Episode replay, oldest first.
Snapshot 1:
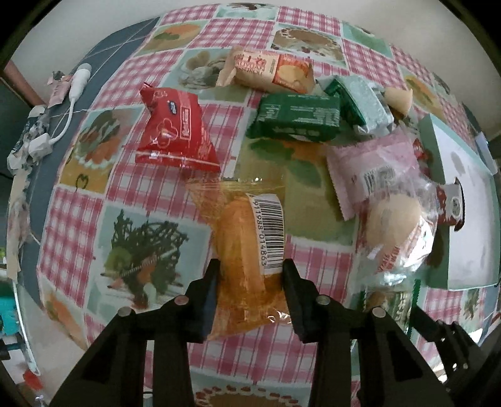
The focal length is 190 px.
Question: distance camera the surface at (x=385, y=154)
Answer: 12.4 centimetres.

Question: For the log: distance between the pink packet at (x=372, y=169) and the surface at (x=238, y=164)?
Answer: 11.4 centimetres.

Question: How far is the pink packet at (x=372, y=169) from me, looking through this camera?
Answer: 12.7 centimetres.

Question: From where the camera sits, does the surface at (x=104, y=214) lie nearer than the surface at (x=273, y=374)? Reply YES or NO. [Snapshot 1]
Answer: NO.

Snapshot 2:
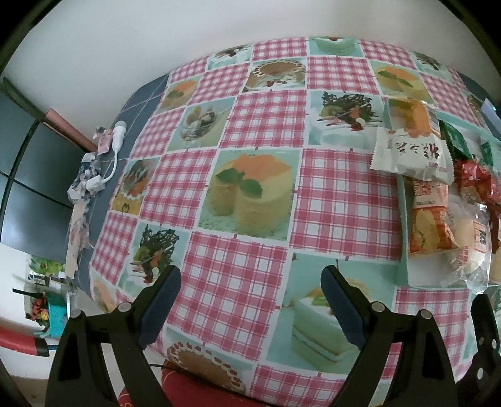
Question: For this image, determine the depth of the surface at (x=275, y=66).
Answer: 29.8 centimetres.

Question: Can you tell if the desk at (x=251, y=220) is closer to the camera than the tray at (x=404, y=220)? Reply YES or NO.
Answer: NO.

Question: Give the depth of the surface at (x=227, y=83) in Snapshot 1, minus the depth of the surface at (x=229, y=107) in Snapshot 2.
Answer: -13.9 centimetres.

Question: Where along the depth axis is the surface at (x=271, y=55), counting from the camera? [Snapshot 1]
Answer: 14.7 centimetres.

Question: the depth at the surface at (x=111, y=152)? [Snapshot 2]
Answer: 42.2 centimetres.

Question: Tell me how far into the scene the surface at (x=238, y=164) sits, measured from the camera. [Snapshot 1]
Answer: 16.3 centimetres.

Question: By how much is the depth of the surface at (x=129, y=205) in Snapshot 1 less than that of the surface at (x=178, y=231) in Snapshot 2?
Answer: 9.0 centimetres.

